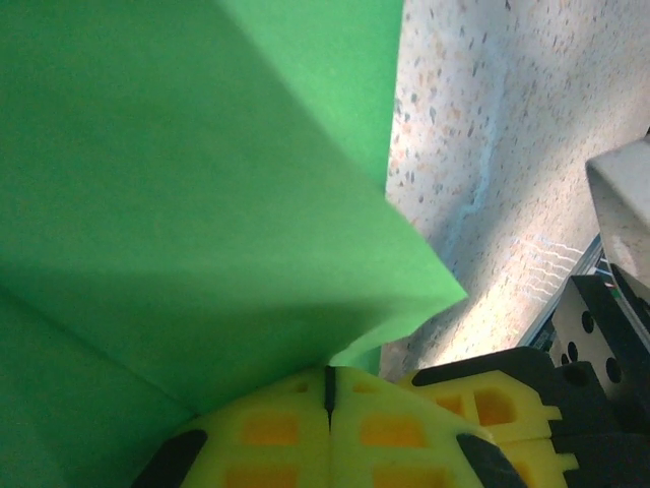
the surface at column 460, row 158 distance from lens: 109 millimeters
the surface at column 536, row 69 camera depth: 127 millimeters
farther from camera (the surface at column 247, row 242 vs the surface at column 454, row 186): The surface at column 454, row 186
the surface at column 202, row 423 to the surface at column 460, row 158 dist: 90 millimeters
distant one of the surface at column 553, row 369, the surface at column 202, row 423: The surface at column 553, row 369
point-to-point distance the surface at column 454, row 186–the surface at column 386, row 38: 55 millimeters
depth at the surface at column 386, row 38: 68 millimeters
